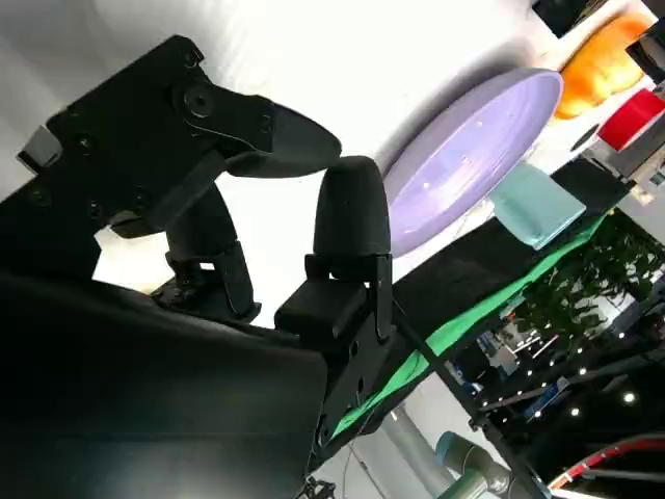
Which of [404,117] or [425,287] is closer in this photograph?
[404,117]

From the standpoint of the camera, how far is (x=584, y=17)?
226mm

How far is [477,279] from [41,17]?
977 mm

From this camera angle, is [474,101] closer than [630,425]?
Yes

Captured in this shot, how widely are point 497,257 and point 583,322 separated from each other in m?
4.192

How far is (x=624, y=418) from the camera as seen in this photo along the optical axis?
469.4 cm

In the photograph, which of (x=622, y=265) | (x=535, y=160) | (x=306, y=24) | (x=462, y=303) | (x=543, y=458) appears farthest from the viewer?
(x=543, y=458)

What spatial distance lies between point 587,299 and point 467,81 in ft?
15.935

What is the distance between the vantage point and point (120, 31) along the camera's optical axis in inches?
4.55

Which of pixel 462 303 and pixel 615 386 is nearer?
pixel 462 303

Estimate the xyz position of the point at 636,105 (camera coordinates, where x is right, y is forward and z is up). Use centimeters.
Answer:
(49.7, 66.1, 24.3)

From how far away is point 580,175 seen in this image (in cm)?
108.9

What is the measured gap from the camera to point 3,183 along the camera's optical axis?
0.423 feet

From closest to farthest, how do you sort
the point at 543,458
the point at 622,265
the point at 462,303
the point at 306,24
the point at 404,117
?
the point at 306,24
the point at 404,117
the point at 462,303
the point at 622,265
the point at 543,458

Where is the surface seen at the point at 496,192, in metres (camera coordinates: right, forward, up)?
(0.209, 0.519, 0.077)

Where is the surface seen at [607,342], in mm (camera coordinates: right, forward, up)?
(3193, 4693, -1041)

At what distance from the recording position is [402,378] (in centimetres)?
92.0

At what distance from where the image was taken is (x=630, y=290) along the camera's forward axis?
4.138m

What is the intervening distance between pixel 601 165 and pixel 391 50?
47.64 inches

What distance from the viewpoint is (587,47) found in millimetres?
340

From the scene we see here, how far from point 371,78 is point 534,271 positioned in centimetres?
97.7

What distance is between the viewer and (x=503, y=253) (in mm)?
1003

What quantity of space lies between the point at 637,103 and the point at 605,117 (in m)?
0.057
